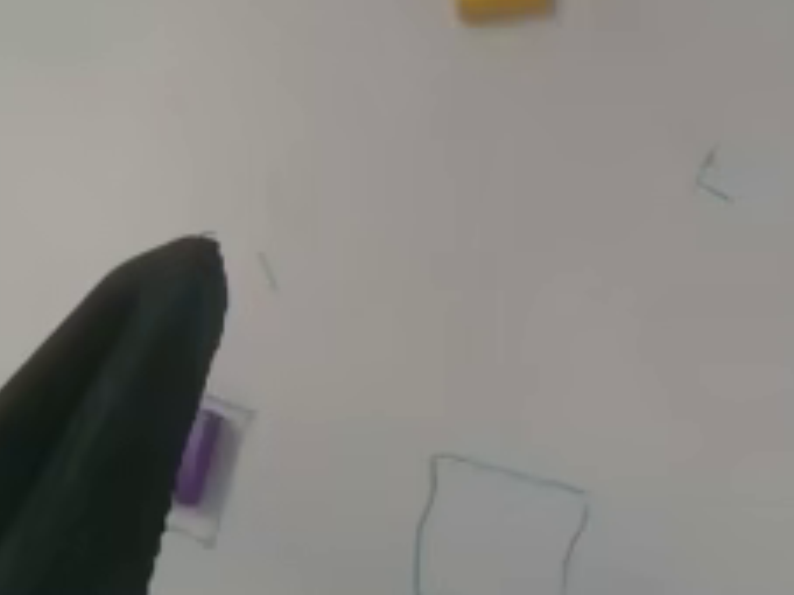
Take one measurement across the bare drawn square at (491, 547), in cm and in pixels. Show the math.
Physical size ≈ 4.8 cm
Edge pixels: (417, 532), (567, 563)
Size in pixels = √((567 − 417)² + (563 − 532)²) = 153 px
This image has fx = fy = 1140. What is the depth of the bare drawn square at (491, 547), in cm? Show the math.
Distance from the camera = focal length × physical size / size in pixels = 1140 × 4.8 / 153 = 35.8 cm
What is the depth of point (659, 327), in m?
0.37
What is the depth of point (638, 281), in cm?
36.8
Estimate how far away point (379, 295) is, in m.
0.36
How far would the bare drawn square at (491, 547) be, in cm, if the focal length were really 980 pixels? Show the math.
Distance from the camera = focal length × physical size / size in pixels = 980 × 4.8 / 153 = 30.7 cm
